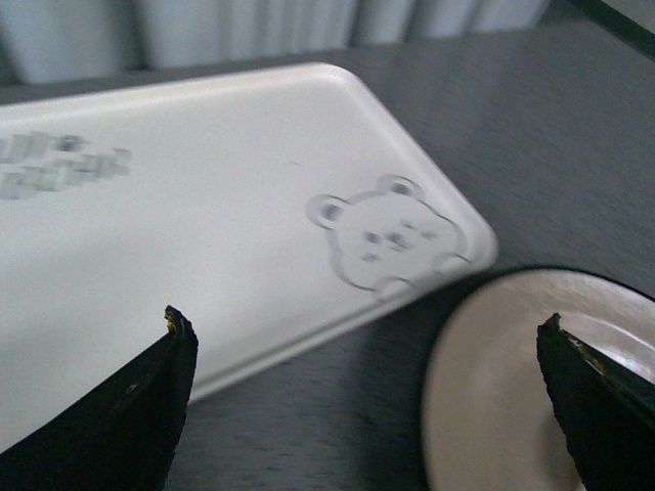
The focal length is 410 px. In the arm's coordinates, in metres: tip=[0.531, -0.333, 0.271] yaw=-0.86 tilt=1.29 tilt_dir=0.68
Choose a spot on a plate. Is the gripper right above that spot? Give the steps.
Plate: pixel (492, 434)
Going straight down, the gripper lands at: (304, 484)
Gap right in the image: about 0.093 m
Gap up in the image: about 0.023 m
Image right, in the arm's axes = (cos(yaw), sin(yaw)) = (cos(-0.86), sin(-0.86)) = (0.652, -0.758)
Image up, in the arm's axes = (-sin(yaw), cos(yaw)) = (0.758, 0.652)
Move = gap right * image right + gap up * image up = 0.093 * (0.652, -0.758) + 0.023 * (0.758, 0.652) = (0.078, -0.055) m
Target = tip + move = (0.531, -0.333) + (0.078, -0.055) = (0.609, -0.388) m
Length of the move = sqrt(0.078^2 + (-0.055)^2) = 0.095 m
Lined up (within 0.02 m)? 0.095 >= 0.02, so no
